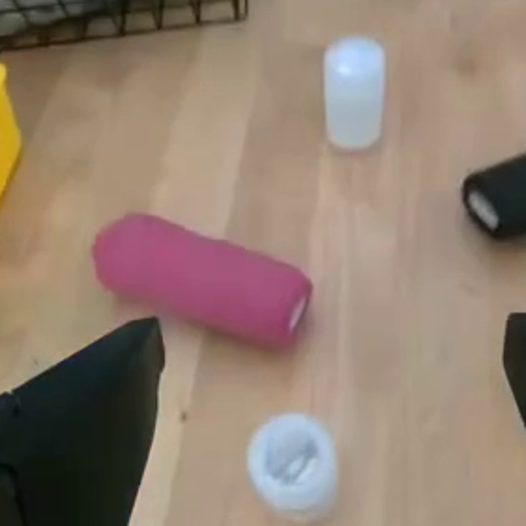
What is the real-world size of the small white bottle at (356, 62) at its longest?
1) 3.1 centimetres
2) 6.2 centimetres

2

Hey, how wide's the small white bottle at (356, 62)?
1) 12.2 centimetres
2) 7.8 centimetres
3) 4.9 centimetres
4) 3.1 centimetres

4

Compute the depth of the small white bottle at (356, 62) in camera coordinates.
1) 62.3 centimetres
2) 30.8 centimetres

2

